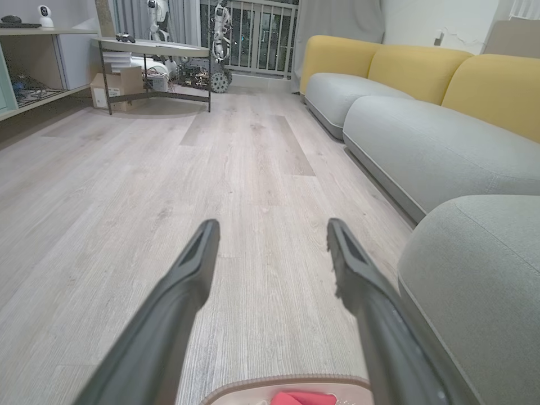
Estimate the distance between the camera and point (22, 169). In m, please. -> 1.15
From where this photo was taken, how far away is point (231, 349) in m? -> 0.59
What's the depth of point (326, 134) in this frame in m? -> 1.99
